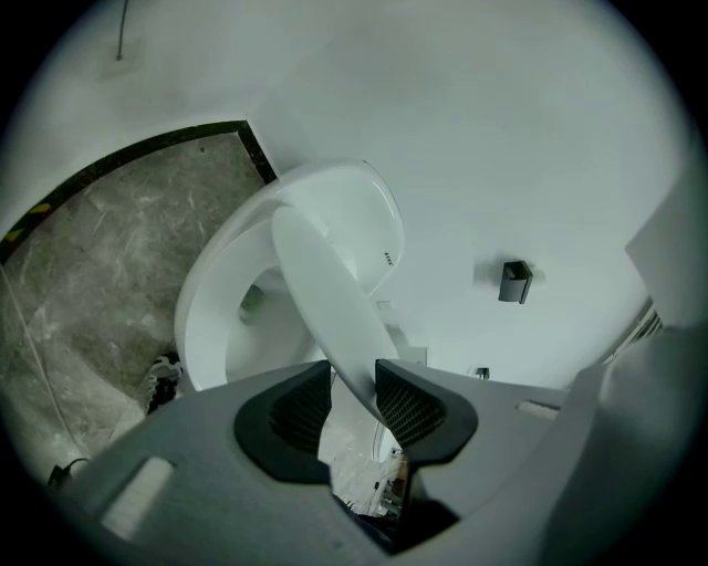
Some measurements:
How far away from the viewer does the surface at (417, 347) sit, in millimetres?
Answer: The z-distance from the camera to the surface at (417, 347) is 1003 millimetres.
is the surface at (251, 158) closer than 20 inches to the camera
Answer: no
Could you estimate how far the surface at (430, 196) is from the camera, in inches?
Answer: Measured from the camera, the surface at (430, 196) is 22.6 inches away.
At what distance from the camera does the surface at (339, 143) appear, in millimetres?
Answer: The estimated depth of the surface at (339, 143) from the camera is 544 millimetres.
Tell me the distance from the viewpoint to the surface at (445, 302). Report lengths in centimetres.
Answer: The surface at (445, 302) is at a depth of 88.6 centimetres.
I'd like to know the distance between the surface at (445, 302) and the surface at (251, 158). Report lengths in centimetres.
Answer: From the surface at (445, 302) to the surface at (251, 158) it is 131.9 centimetres.
